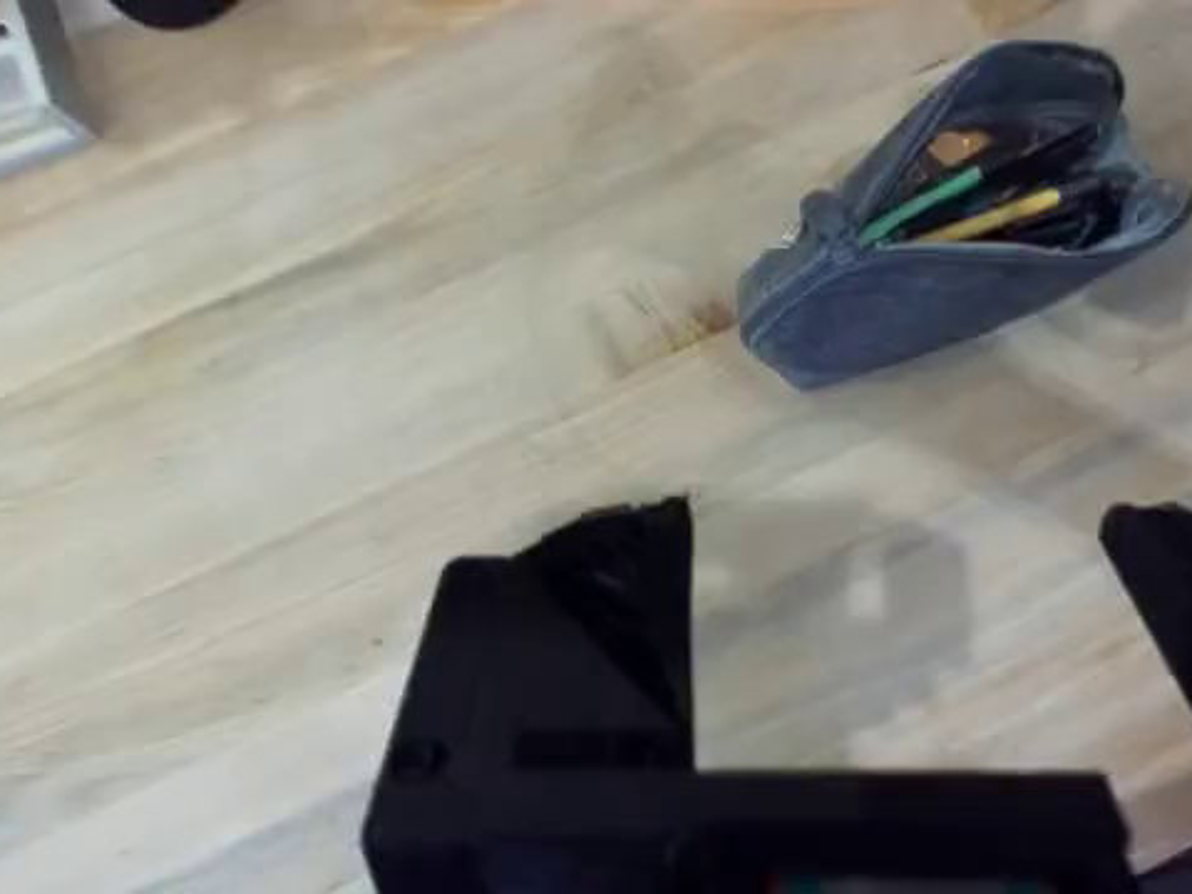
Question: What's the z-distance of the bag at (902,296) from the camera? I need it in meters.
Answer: 0.441 m

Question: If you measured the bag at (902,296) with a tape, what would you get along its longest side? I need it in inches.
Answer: 9.4 in

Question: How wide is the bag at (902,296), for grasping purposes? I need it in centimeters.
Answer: 11.5 cm

